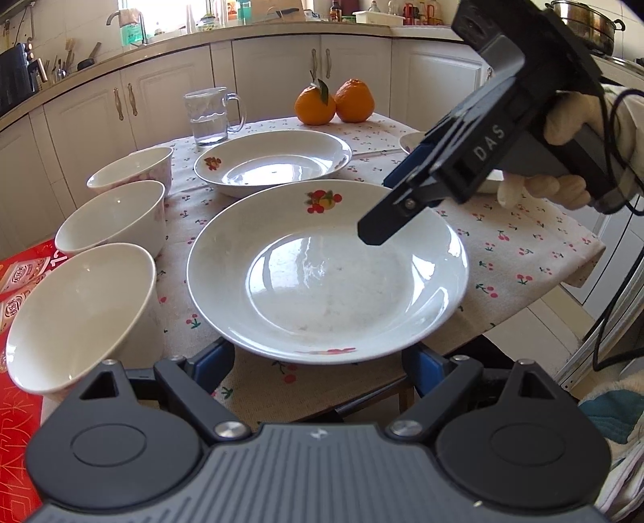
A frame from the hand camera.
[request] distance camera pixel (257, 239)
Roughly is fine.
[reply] 229 mm or so.
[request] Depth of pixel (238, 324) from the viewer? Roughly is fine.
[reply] Roughly 159 mm from the viewpoint.
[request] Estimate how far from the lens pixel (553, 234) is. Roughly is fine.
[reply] It's about 251 mm away.
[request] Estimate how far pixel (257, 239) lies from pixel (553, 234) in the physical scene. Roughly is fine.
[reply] About 304 mm.
